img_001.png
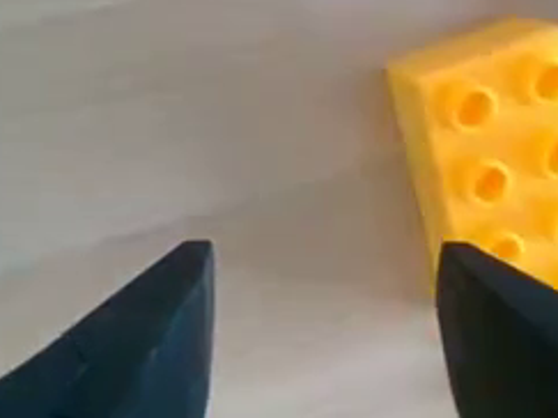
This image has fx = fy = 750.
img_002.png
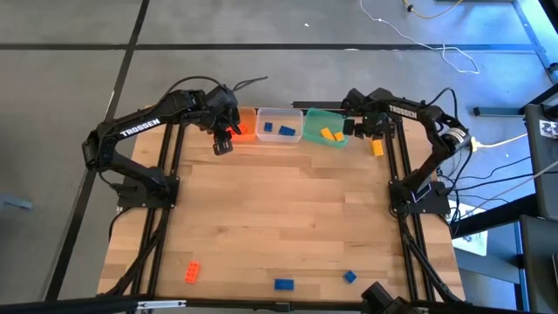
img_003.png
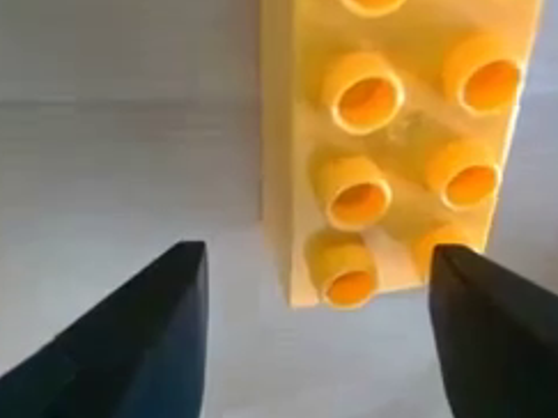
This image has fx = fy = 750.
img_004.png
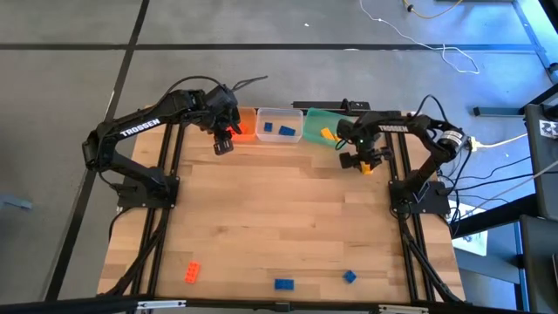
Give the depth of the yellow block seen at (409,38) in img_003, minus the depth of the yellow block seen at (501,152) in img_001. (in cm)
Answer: -5.6 cm
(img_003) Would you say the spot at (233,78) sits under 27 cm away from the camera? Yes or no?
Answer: Yes
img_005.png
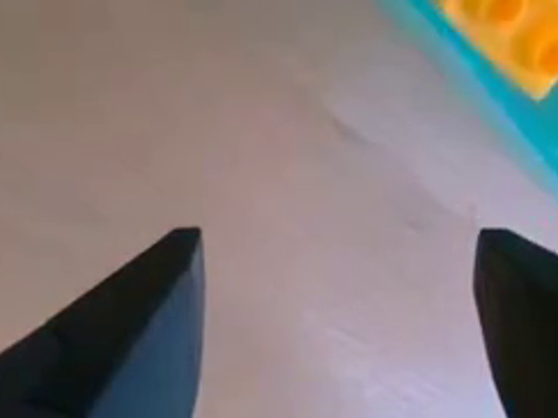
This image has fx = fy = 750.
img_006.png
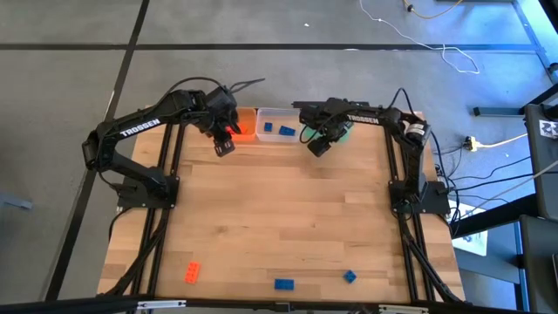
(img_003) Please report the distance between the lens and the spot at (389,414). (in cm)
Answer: 18.5 cm
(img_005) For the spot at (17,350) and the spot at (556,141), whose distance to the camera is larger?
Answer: The spot at (556,141)
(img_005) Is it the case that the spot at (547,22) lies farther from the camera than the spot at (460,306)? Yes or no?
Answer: No
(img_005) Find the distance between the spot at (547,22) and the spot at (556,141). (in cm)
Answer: 5.0 cm
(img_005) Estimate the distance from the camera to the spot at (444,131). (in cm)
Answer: 17.6 cm
